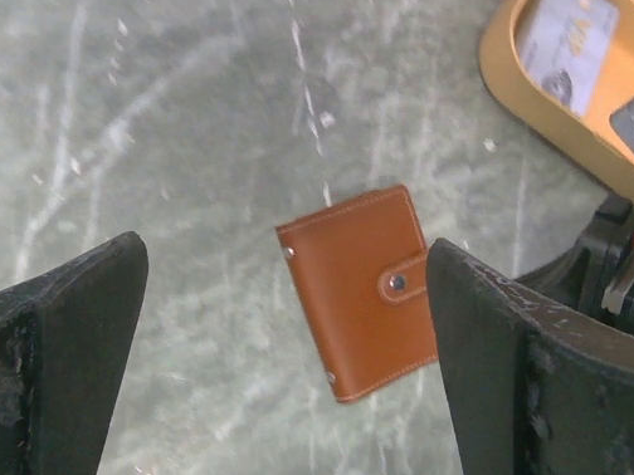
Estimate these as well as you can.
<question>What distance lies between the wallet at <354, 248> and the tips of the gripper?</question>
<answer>6.5 inches</answer>
